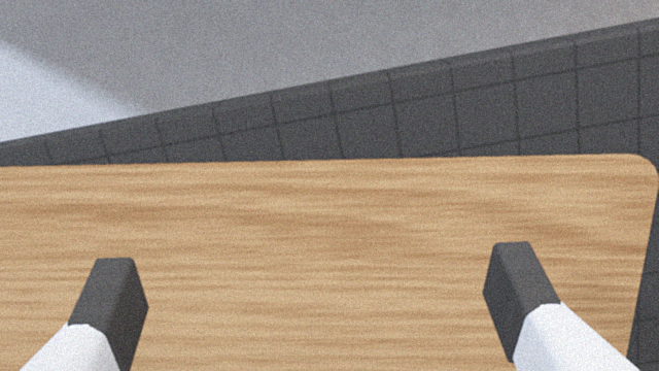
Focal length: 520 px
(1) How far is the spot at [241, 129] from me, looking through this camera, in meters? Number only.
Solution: 0.253
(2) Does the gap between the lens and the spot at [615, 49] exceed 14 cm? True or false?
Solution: true
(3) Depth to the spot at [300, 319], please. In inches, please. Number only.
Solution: 11.3
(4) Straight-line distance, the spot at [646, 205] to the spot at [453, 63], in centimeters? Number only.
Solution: 12.3
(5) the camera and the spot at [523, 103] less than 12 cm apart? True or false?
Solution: false
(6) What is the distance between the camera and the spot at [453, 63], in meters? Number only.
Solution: 0.243
